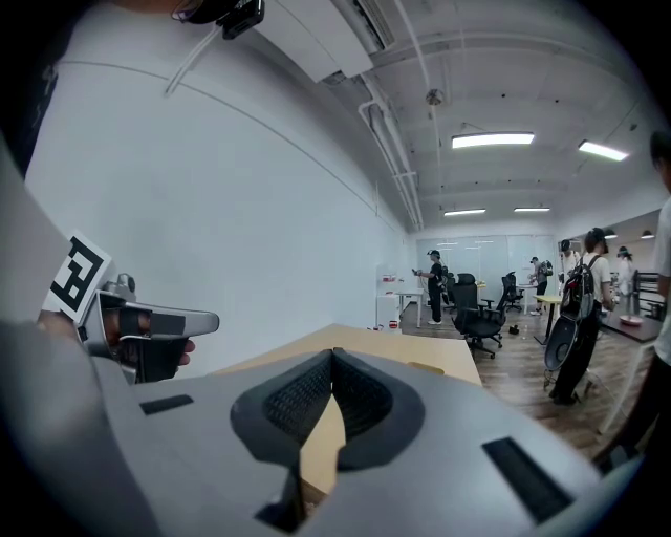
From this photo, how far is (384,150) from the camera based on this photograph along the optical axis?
1634 mm

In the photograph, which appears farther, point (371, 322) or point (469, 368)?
point (371, 322)

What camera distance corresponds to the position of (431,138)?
2.12m

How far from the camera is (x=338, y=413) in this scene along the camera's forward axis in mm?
379

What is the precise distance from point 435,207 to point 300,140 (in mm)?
4946

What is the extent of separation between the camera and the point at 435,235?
14.728 ft

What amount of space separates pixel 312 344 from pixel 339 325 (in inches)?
15.57

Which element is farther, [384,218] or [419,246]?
[419,246]

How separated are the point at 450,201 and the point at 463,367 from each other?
5.26 meters

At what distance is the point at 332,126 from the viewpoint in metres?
1.37

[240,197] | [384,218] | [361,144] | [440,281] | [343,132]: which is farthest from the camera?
[440,281]

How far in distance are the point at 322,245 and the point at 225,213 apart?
0.72m

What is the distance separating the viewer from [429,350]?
0.73 metres

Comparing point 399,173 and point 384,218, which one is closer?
point 399,173

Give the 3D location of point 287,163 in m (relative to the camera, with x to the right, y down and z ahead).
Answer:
(-0.313, -0.696, 0.902)

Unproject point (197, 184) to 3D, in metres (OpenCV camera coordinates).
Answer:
(-0.579, -0.358, 0.492)

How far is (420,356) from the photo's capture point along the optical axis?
690mm

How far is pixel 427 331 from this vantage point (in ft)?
8.49

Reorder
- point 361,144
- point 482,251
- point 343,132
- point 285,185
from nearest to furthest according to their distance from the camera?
point 285,185
point 343,132
point 361,144
point 482,251

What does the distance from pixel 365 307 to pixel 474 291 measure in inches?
63.11

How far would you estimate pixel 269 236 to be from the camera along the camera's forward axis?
0.82 metres

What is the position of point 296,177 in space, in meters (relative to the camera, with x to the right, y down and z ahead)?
(-0.266, -0.620, 0.970)

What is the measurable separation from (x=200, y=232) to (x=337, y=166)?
1.37 metres
